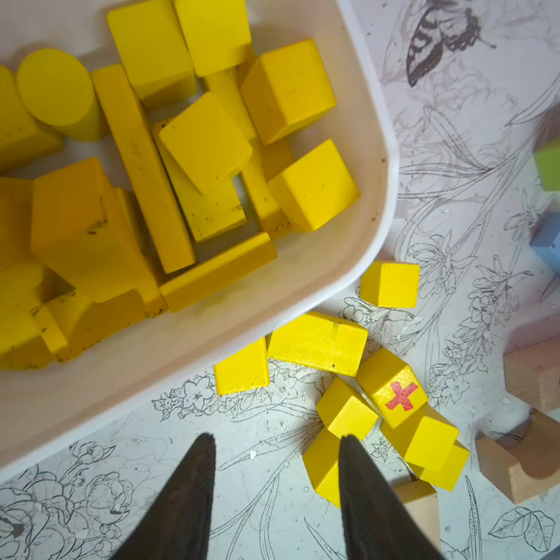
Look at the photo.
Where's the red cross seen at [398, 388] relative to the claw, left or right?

My answer: right.

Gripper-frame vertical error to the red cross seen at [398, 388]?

It's 5.5 centimetres down in the gripper's frame.

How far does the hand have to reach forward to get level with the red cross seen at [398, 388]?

7.8 centimetres in the pointing direction.

